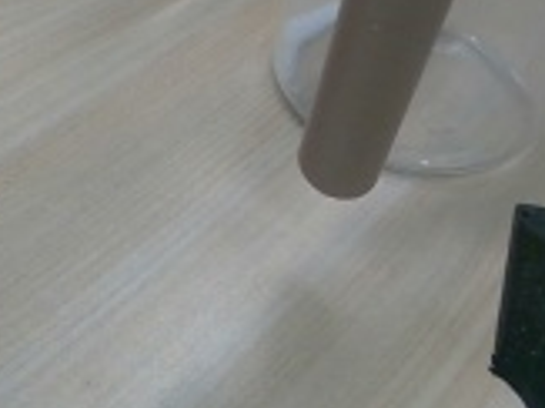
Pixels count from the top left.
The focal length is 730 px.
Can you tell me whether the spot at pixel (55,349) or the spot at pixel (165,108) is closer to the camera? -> Looking at the spot at pixel (55,349) and the spot at pixel (165,108), what sits nearer the lens is the spot at pixel (55,349).
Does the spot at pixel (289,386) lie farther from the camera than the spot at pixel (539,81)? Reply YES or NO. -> NO.
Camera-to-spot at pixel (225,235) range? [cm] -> From where the picture was taken, the spot at pixel (225,235) is about 17.6 centimetres away.
